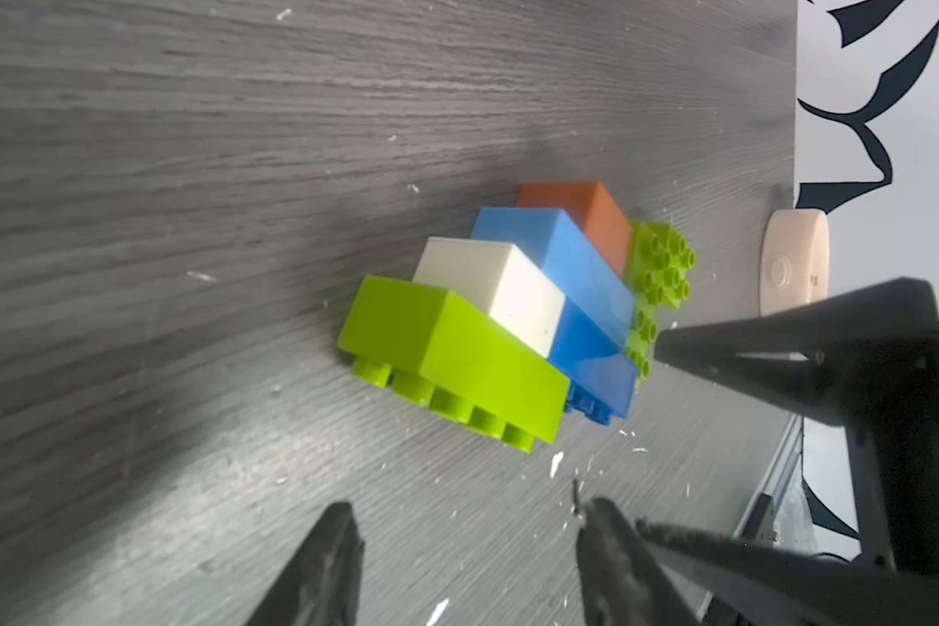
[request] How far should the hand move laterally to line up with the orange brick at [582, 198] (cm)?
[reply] Right: 3.8 cm.
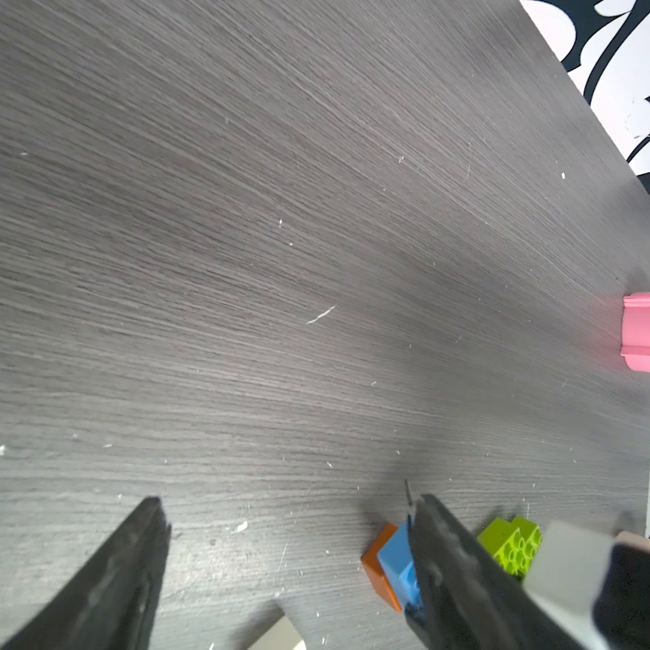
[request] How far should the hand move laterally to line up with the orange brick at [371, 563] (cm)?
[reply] Right: 5.7 cm.
